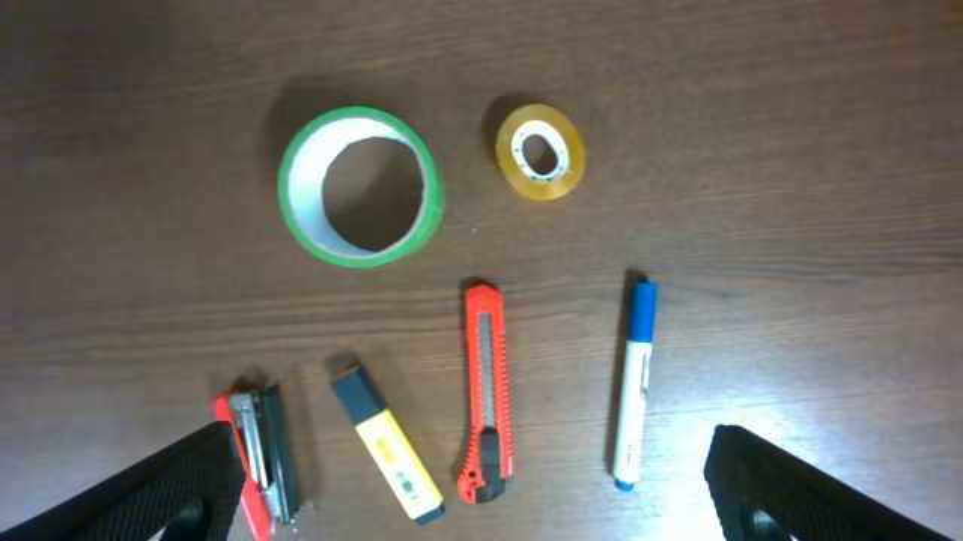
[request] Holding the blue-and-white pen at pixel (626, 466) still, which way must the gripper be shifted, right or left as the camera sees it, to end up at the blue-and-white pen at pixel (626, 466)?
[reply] Right
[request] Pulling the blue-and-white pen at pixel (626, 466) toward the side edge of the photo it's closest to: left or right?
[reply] Right
